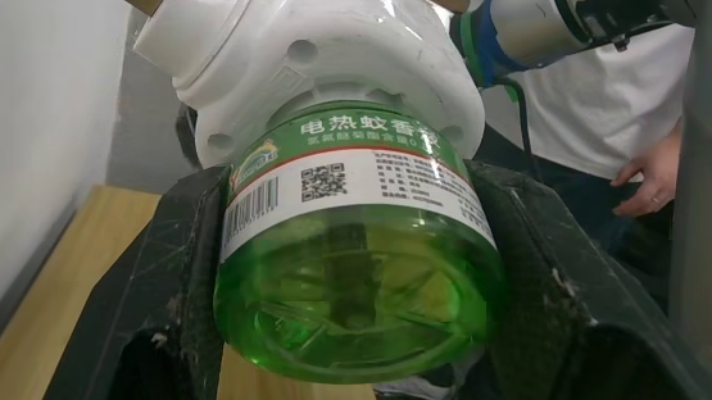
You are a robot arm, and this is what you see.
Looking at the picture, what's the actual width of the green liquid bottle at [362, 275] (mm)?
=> 40 mm
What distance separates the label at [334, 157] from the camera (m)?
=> 0.073 m
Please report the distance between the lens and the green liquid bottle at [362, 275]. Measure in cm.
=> 6.8 cm
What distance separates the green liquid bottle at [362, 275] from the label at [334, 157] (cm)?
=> 1.7 cm
